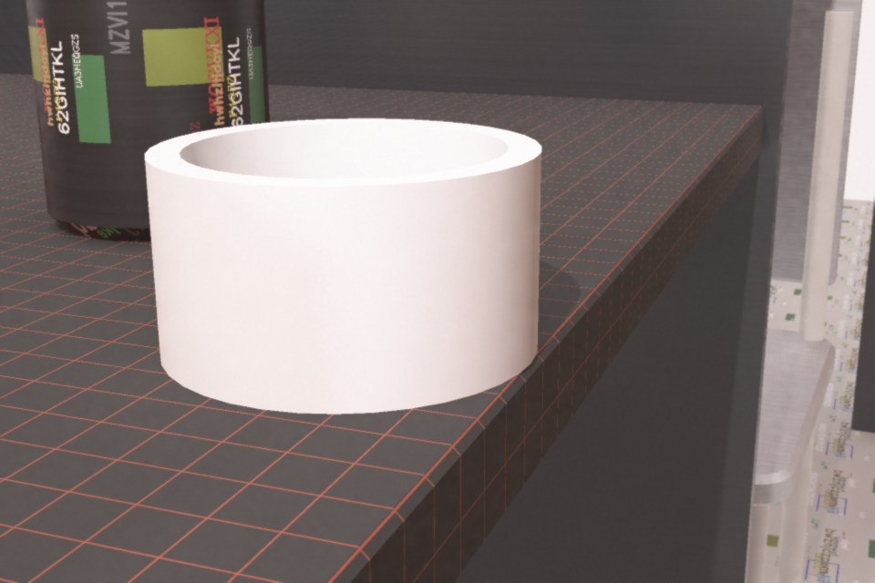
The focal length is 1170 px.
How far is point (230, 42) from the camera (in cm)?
37.6
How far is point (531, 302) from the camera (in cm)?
26.8
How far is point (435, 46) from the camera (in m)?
0.756
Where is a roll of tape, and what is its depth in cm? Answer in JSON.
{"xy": [345, 261], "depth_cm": 23.5}
